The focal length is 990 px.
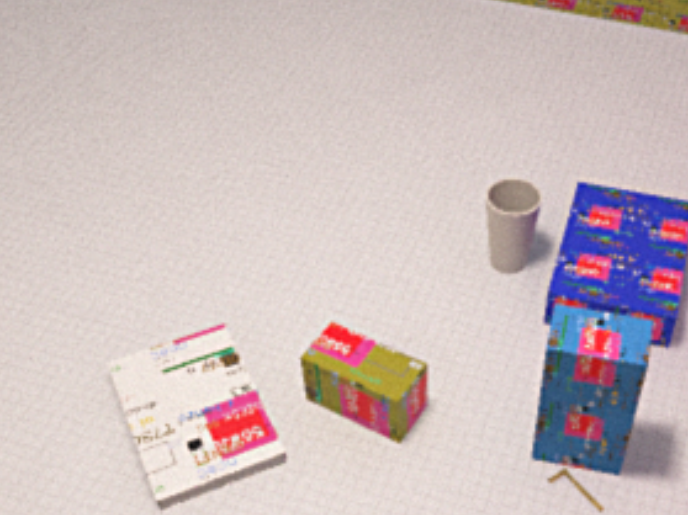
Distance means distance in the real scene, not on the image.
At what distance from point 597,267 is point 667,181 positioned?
0.267 metres

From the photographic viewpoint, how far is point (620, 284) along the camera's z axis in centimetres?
115.4

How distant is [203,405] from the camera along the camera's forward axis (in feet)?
3.643

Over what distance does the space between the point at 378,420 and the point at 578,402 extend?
0.737 feet

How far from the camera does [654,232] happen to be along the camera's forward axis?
1.213 meters

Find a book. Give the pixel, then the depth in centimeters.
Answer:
(196, 415), 110.1 centimeters

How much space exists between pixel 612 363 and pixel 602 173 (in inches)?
21.04

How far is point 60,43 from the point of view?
168.8cm

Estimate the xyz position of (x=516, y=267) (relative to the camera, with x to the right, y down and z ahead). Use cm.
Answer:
(21.8, 1.2, 124.5)

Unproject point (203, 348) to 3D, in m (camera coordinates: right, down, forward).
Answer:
(-0.162, 0.107, 1.171)

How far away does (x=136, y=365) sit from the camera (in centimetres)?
115.8

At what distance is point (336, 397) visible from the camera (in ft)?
3.575

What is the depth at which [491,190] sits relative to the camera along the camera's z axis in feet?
3.984

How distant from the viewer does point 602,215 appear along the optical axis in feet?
4.073
